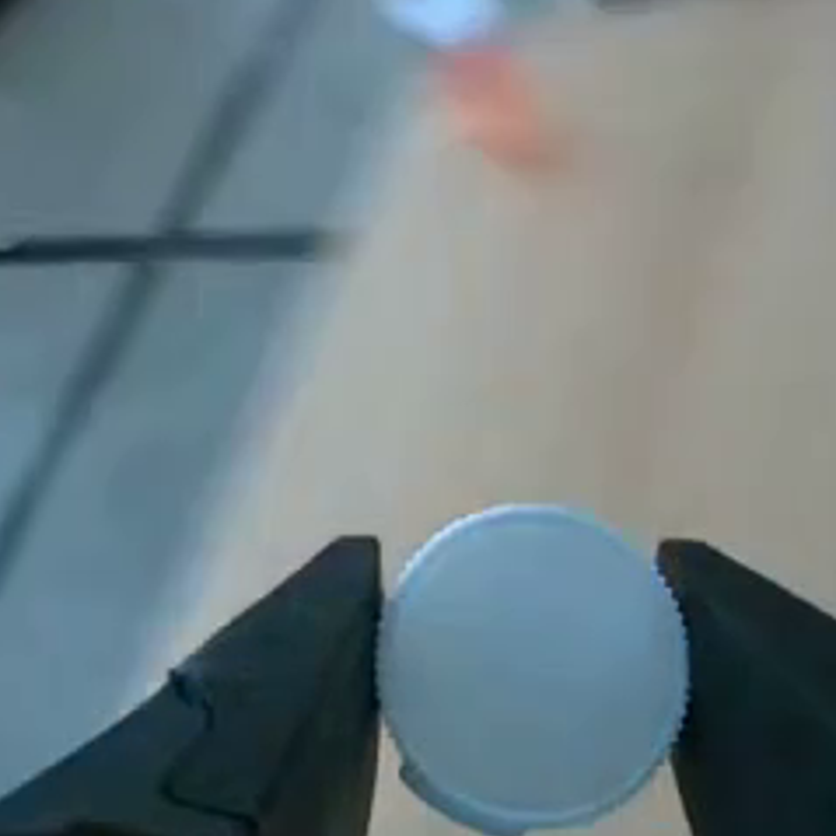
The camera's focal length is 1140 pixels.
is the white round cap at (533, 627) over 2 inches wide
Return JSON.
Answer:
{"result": false}
